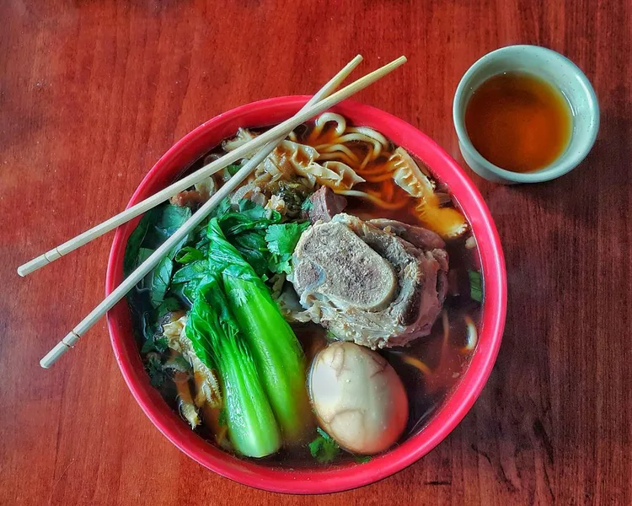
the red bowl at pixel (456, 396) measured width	0.200 m
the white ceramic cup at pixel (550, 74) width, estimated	0.076 m
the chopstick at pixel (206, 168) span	0.221 m
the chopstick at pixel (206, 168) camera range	0.425 m
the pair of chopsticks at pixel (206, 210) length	0.237 m
